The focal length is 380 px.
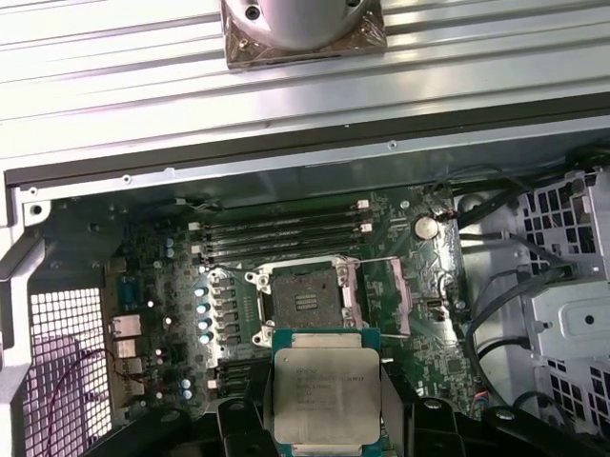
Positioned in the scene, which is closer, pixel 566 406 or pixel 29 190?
pixel 29 190

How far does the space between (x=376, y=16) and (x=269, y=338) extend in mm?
322

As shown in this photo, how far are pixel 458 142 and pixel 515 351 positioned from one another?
24.2 cm

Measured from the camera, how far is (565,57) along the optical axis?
14.40 inches

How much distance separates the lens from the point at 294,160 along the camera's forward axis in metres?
0.19

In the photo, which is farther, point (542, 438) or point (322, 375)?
point (322, 375)

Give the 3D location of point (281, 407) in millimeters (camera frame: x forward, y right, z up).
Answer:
(153, -9, -71)

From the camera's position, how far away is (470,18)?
377 millimetres

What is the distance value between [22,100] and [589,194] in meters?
0.50

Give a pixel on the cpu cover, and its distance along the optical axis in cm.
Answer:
(385, 296), 33.4 cm

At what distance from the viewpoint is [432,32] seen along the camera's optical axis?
1.235 feet

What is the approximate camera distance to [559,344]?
248 mm

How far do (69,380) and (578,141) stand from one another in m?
0.39

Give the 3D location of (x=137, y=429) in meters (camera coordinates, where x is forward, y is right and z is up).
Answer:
(0.098, -0.043, -0.052)

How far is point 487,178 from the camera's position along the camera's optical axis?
13.75 inches

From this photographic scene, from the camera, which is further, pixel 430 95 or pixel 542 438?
pixel 430 95

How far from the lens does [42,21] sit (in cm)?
38.0

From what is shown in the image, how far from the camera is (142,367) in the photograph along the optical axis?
1.047 feet
